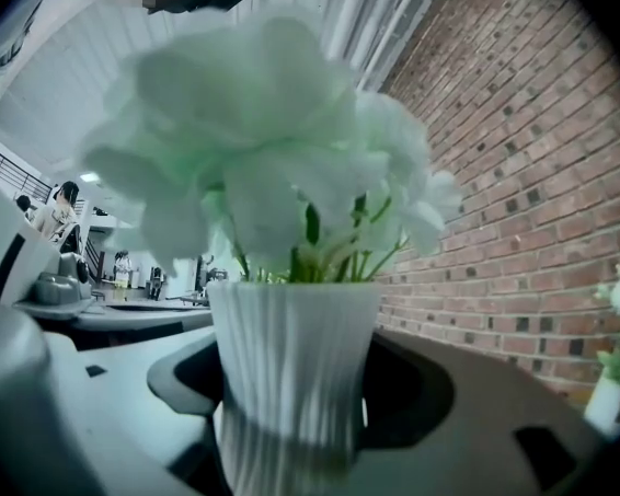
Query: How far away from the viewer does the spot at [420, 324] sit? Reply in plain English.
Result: The distance from the camera to the spot at [420, 324] is 66.0 cm.
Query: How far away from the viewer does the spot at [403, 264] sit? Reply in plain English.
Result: The distance from the camera to the spot at [403, 264] is 82.1 cm.
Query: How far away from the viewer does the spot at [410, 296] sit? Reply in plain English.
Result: The distance from the camera to the spot at [410, 296] is 75.2 cm.
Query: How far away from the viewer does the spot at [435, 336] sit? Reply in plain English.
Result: The distance from the camera to the spot at [435, 336] is 56.5 cm.
